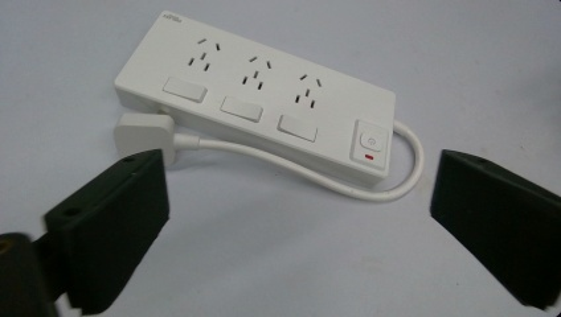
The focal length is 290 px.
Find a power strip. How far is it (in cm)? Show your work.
Position in the image: (254, 98)
Endpoints: (134, 53), (390, 143)
Span in pixels = sqrt((390 - 134)^2 + (143 - 53)^2) = 271 px
Actual span ≈ 21.0 cm
Distance from the camera = focal length * actual span / span in pixels = 290 * 21.0 / 271 = 22.5 cm
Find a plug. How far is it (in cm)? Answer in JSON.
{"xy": [146, 131], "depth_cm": 18.3}
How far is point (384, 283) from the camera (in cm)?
20.7
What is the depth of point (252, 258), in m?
0.20
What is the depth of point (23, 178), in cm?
18.9
